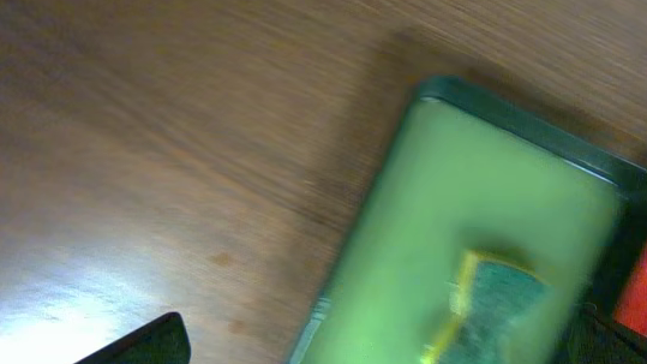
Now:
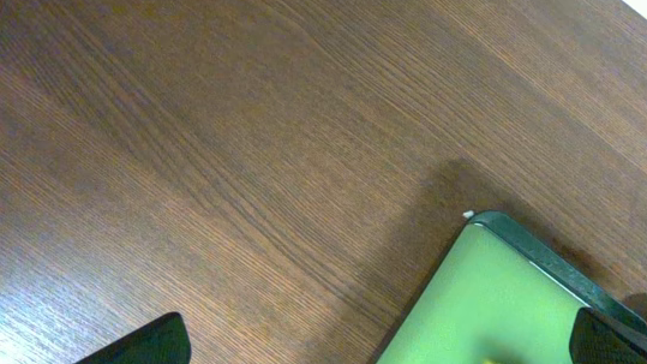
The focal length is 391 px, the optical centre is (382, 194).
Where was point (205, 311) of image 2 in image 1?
[160, 248]
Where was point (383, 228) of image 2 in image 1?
[327, 127]
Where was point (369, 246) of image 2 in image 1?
[315, 150]
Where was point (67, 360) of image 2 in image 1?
[45, 315]
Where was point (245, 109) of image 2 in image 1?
[149, 27]
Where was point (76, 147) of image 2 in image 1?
out of view
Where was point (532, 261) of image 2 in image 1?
[508, 130]
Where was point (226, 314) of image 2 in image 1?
[181, 247]
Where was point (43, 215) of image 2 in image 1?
out of view
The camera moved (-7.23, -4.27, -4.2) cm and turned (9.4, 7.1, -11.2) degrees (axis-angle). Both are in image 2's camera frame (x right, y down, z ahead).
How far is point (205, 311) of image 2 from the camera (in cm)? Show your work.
Match in image 1: (160, 248)
Lens distortion: small
Without the rotation = (160, 248) rotated by (-9.4, -7.1, 11.2) degrees = (69, 268)
Parallax in x = 69 − 205 = -136 px
Pixels from centre = 69 − 382 = -313 px
Depth = (focal length × move right − pixels from centre × move ahead) / parallax = (391 × (-7.23) − (-313) × (-4.2)) / (-136) = (-2826.93 − 1314.6) / (-136) = -4141.53 / (-136) = 30.5 cm
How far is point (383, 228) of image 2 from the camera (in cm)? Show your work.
Match in image 1: (327, 127)
Lens distortion: small
Without the rotation = (327, 127) rotated by (-9.4, -7.1, 11.2) degrees = (286, 176)
Parallax in x = 286 − 383 = -97 px
Pixels from centre = 286 − 382 = -96 px
Depth = (focal length × move right − pixels from centre × move ahead) / parallax = (391 × (-7.23) − (-96) × (-4.2)) / (-97) = (-2826.93 − 403.2) / (-97) = -3230.13 / (-97) = 33.3 cm
